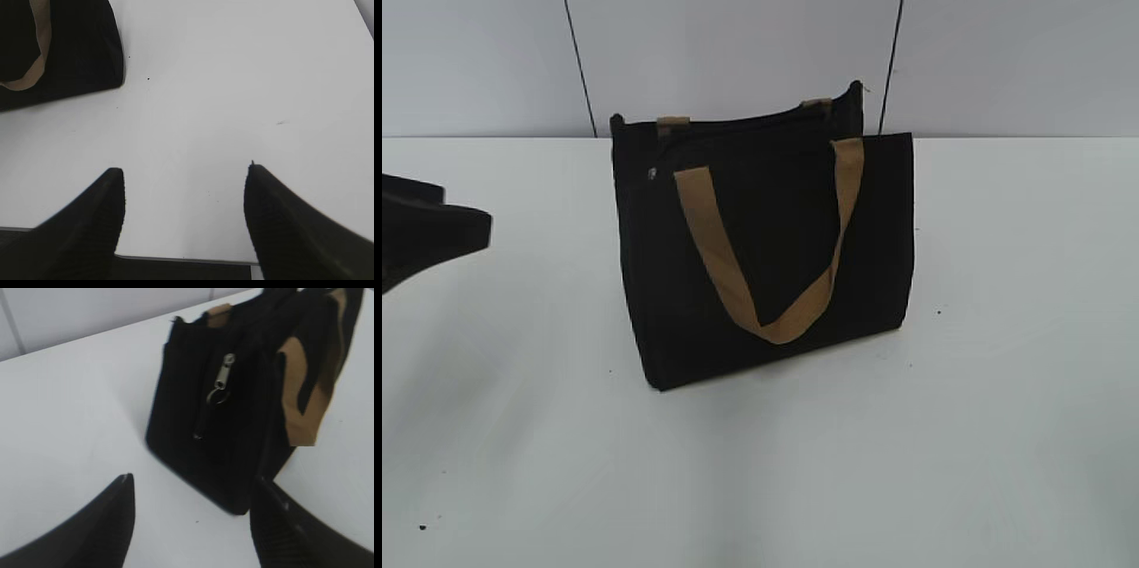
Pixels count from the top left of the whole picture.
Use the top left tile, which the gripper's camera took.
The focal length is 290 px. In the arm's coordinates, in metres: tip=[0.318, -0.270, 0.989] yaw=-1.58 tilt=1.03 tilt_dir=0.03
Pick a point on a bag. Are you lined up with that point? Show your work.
Bag: pixel (65, 46)
Going straight down, the gripper lands at: (197, 276)
Offset right in the picture ≈ -0.171 m
Offset up in the picture ≈ 0.280 m
Picture right, in the arm's axes = (cos(yaw), sin(yaw)) = (cos(-1.58), sin(-1.58)) = (-0.009, -1.000)
Picture up, in the arm's axes = (-sin(yaw), cos(yaw)) = (1.000, -0.009)
Move = offset right × picture right + offset up × picture up = -0.171 × (-0.009, -1.000) + 0.280 × (1.000, -0.009) = (0.282, 0.168) m
Goal = tip + move = (0.318, -0.270) + (0.282, 0.168) = (0.600, -0.102) m
Length of the move = √(0.282² + 0.168²) = 0.328 m
Lined up (within 0.02 m)? 0.328 ≥ 0.02, so no
